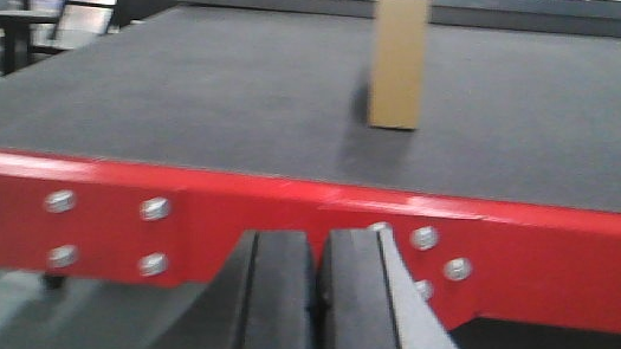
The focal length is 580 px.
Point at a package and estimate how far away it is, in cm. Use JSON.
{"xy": [400, 51], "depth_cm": 55.8}
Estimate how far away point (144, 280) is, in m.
0.478
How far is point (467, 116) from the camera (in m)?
0.713
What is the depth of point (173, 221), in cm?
46.4
